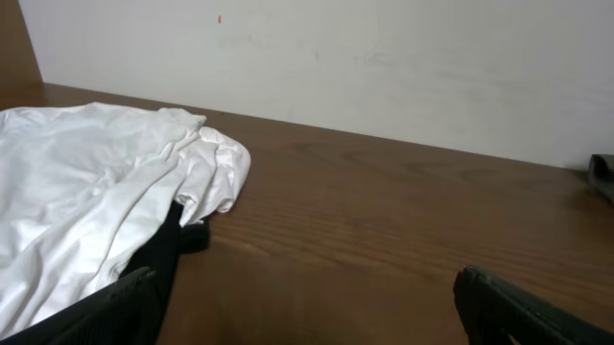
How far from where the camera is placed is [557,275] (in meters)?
0.356

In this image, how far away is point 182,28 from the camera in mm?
537

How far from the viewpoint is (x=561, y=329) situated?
0.201 ft

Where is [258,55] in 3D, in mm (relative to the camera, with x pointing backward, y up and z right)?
(-555, 211, -90)

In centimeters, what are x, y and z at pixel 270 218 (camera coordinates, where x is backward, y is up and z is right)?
(-36.6, -5.2, -4.6)

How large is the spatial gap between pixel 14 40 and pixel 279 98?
47.5 cm

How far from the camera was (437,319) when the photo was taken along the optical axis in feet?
0.928

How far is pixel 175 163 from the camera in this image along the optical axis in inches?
15.23

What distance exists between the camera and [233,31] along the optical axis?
0.536m

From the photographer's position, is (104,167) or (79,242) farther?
(104,167)

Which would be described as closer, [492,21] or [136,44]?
[492,21]

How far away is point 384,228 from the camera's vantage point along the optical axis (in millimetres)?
383

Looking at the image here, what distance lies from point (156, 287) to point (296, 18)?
1.706 ft

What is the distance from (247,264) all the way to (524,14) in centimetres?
57.3

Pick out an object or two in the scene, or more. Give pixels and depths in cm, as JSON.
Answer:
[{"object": "pale wall", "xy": [385, 57], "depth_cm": 54.7}, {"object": "black garment", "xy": [169, 243], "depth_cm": 28.9}, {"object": "crumpled white T-shirt", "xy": [78, 192], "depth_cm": 30.8}]

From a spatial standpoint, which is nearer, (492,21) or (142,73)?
(492,21)

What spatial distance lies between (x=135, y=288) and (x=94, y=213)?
25.6 centimetres

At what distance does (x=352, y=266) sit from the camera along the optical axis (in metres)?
0.321
